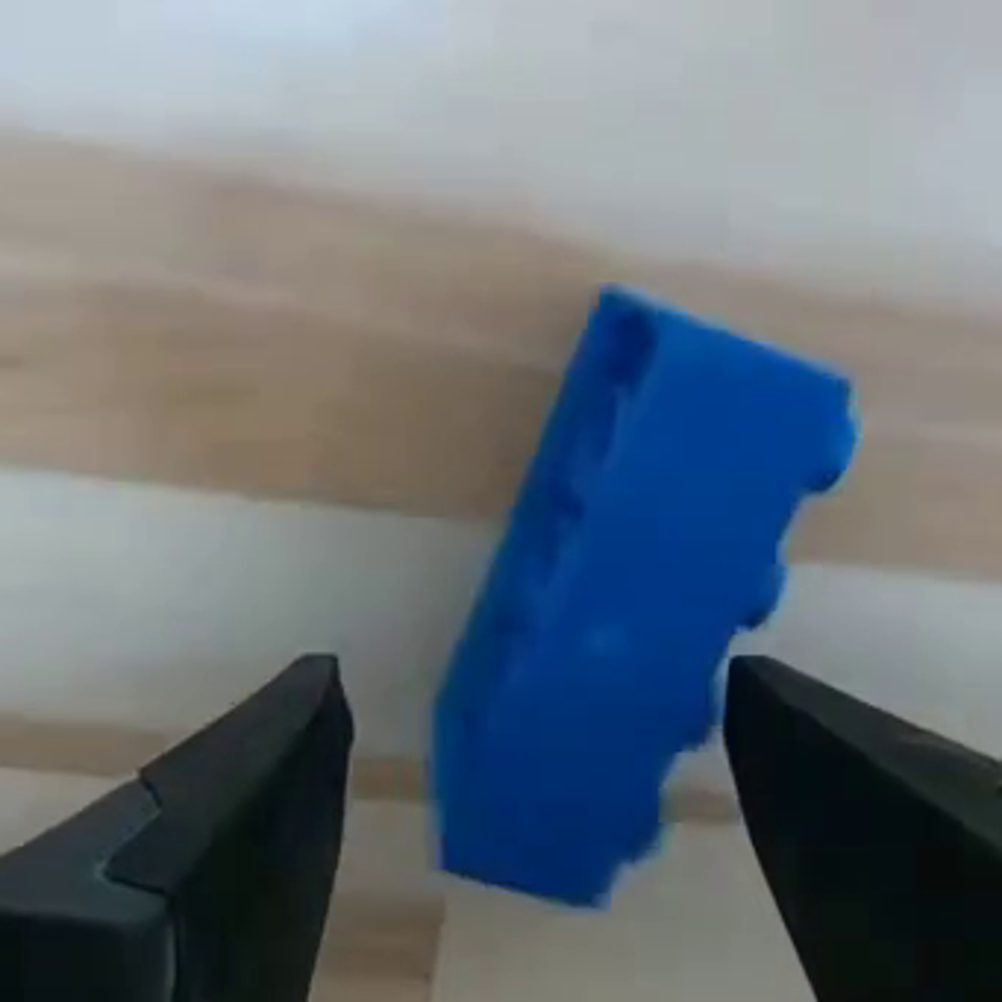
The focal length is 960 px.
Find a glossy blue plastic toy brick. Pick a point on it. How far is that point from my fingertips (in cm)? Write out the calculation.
Where the fingertips would meet: pixel (555, 697), depth ~ 10.9 cm
Glossy blue plastic toy brick: pixel (697, 430), depth ~ 9.7 cm
Forward = object depth - fingertip depth = 9.7 - 10.9 = -1.2 cm
Right of the fingertips ~ 1.3 cm
Down from the fingertips ~ -2.9 cm
Straight-line distance = sqrt(forward**2 + right**2 + down**2) = sqrt((-1.2)**2 + 1.3**2 + (-2.9)**2) = 3.4 cm
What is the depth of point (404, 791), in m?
0.14
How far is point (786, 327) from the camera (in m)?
0.12
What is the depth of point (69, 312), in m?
0.11
